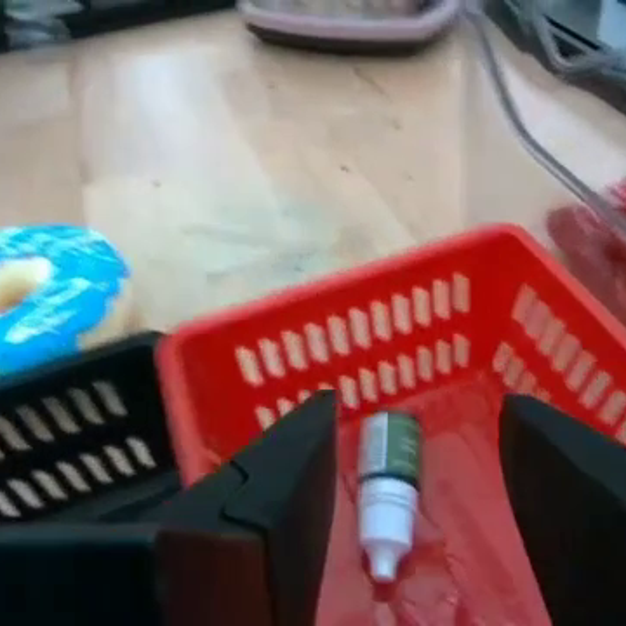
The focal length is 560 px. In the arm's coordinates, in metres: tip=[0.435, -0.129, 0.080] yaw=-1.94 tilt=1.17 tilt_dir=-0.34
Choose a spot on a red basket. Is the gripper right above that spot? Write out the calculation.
Red basket: at (465, 331)
Going straight down, the gripper lands at: (414, 569)
Gap right in the picture: about 0.021 m
Gap up in the picture: about 0.067 m
Picture right, in the arm's axes = (cos(yaw), sin(yaw)) = (cos(-1.94), sin(-1.94)) = (-0.361, -0.933)
Picture up, in the arm's axes = (-sin(yaw), cos(yaw)) = (0.933, -0.361)
Move = gap right * picture right + gap up * picture up = 0.021 * (-0.361, -0.933) + 0.067 * (0.933, -0.361) = (0.055, -0.044) m
Target = tip + move = (0.435, -0.129) + (0.055, -0.044) = (0.490, -0.173) m
Length of the move = sqrt(0.055^2 + (-0.044)^2) = 0.070 m
Lined up (within 0.02 m)? 0.070 >= 0.02, so no
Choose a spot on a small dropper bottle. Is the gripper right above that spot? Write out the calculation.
Small dropper bottle: at (388, 468)
Going straight down, the gripper lands at: (414, 569)
Gap right in the picture: about -0.006 m
Gap up in the picture: about 0.021 m
Picture right, in the arm's axes = (cos(yaw), sin(yaw)) = (cos(-1.94), sin(-1.94)) = (-0.361, -0.933)
Picture up, in the arm's axes = (-sin(yaw), cos(yaw)) = (0.933, -0.361)
Move = gap right * picture right + gap up * picture up = -0.006 * (-0.361, -0.933) + 0.021 * (0.933, -0.361) = (0.022, -0.002) m
Target = tip + move = (0.435, -0.129) + (0.022, -0.002) = (0.457, -0.131) m
Length of the move = sqrt(0.022^2 + (-0.002)^2) = 0.022 m
Lined up (within 0.02 m)? 0.022 >= 0.02, so no
